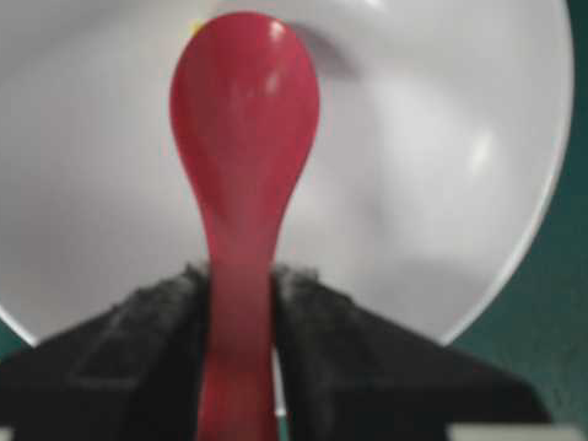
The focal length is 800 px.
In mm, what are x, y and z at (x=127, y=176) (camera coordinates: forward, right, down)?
(232, -49, -13)

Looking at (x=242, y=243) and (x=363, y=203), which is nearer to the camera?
(x=242, y=243)

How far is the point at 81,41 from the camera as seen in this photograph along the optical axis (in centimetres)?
22.7

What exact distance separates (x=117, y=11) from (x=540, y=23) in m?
0.117

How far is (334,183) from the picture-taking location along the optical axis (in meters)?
0.227

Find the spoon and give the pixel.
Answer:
(243,100)

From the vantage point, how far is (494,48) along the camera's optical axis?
0.199m

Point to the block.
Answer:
(195, 27)

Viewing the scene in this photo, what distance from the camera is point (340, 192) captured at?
0.744 feet

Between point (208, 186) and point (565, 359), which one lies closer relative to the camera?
point (208, 186)

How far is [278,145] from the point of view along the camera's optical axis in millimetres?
181

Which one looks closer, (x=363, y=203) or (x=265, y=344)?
(x=265, y=344)

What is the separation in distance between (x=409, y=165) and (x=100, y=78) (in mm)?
91

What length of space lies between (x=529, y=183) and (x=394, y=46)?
2.38 inches

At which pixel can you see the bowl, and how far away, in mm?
(49, 186), 221 mm

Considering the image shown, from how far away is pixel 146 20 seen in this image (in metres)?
0.229

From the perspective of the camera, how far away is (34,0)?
8.62 inches

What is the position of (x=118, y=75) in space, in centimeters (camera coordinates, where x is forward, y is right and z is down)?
(22.9, -5.1, -4.2)

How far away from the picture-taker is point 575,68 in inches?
9.22

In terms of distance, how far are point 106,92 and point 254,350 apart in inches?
4.22
